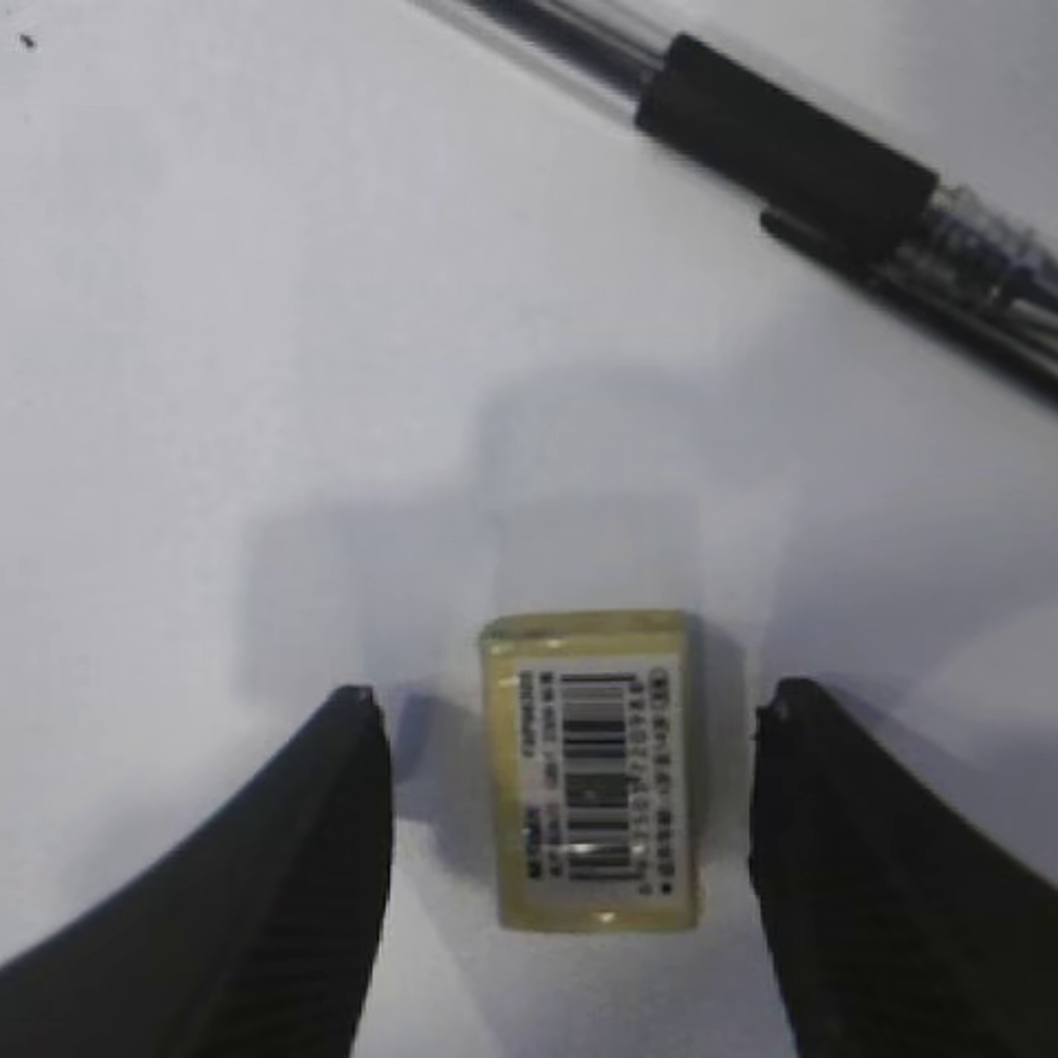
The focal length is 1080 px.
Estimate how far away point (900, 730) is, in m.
0.123
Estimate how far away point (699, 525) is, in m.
0.122
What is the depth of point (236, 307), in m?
0.124
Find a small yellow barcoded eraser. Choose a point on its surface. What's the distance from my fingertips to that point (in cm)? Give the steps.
Where the fingertips would meet: at (564, 714), depth ≈ 12.1 cm
Small yellow barcoded eraser: at (594, 801), depth ≈ 11.4 cm
Ahead = object depth − fingertip depth = 11.4 − 12.1 = -0.7 cm
Right of the fingertips ≈ 0.3 cm
Down from the fingertips ≈ 0.8 cm
Straight-line distance = √(ahead² + right² + down²) = √((-0.7)² + 0.3² + 0.8²) = 1.1 cm
